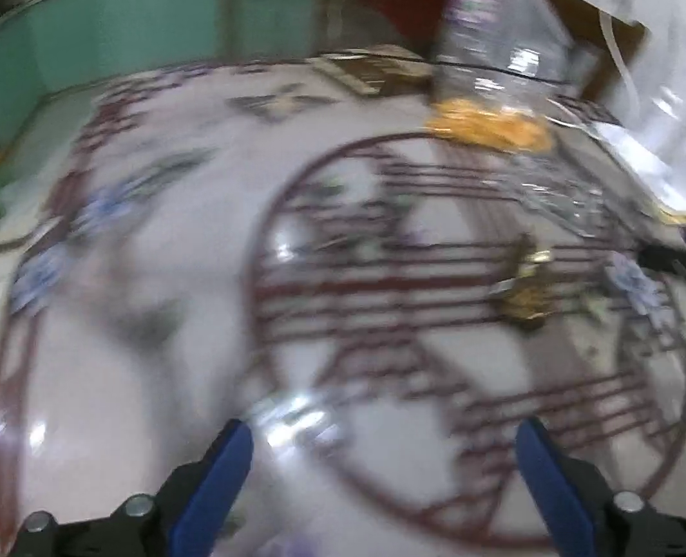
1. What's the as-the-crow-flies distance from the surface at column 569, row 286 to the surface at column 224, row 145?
14.3 in
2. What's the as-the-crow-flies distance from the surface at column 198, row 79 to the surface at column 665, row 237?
26.2 in
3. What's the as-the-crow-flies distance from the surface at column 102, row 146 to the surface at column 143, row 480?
14.4 in
